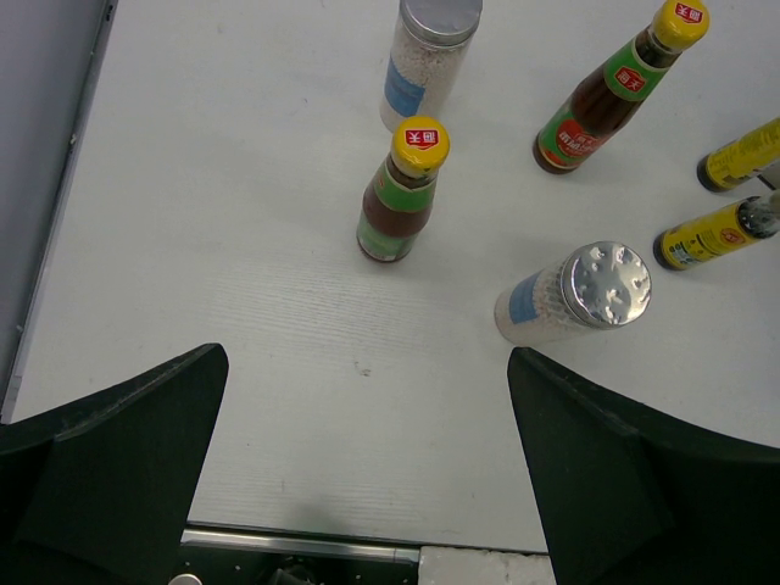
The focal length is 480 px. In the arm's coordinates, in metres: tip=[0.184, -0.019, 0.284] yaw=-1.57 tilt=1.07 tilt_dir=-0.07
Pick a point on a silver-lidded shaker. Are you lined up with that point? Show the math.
Silver-lidded shaker: at (597, 289)
Spot straight below the gripper: (341, 376)
Error right in the image ≈ 0.157 m
Error up in the image ≈ 0.052 m
Image right, in the arm's axes = (cos(yaw), sin(yaw)) = (cos(-1.57), sin(-1.57)) = (0.001, -1.000)
Image up, in the arm's axes = (-sin(yaw), cos(yaw)) = (1.000, 0.001)
Move = error right × image right + error up × image up = 0.157 × (0.001, -1.000) + 0.052 × (1.000, 0.001) = (0.052, -0.157) m
Target = tip + move = (0.184, -0.019) + (0.052, -0.157) = (0.236, -0.176) m
Length of the move = √(0.052² + (-0.157)²) = 0.165 m
Lined up (within 0.02 m)? 0.165 ≥ 0.02, so no
